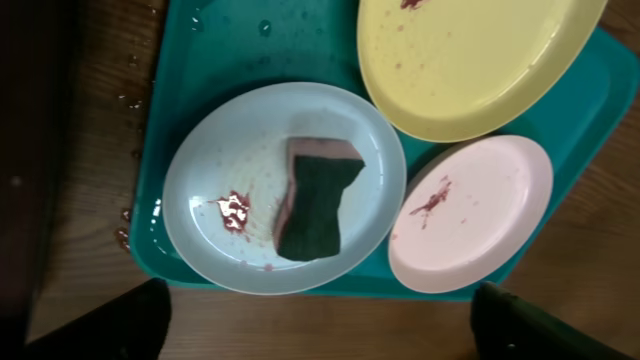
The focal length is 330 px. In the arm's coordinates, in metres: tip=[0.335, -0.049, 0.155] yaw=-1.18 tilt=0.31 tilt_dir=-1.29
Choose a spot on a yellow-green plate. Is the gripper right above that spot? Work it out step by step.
Yellow-green plate: pixel (465, 58)
Going straight down, the gripper lands at: (251, 126)
Gap right in the picture ≈ 0.163 m
Gap up in the picture ≈ 0.043 m
Picture right, in the arm's axes = (cos(yaw), sin(yaw)) = (cos(-1.18), sin(-1.18)) = (0.381, -0.925)
Picture up, in the arm's axes = (-sin(yaw), cos(yaw)) = (0.925, 0.381)
Move = gap right × picture right + gap up × picture up = 0.163 × (0.381, -0.925) + 0.043 × (0.925, 0.381) = (0.102, -0.134) m
Goal = tip + move = (0.335, -0.049) + (0.102, -0.134) = (0.437, -0.183) m
Distance to move = √(0.102² + (-0.134)²) = 0.168 m
Lined up (within 0.02 m)? 0.168 ≥ 0.02, so no
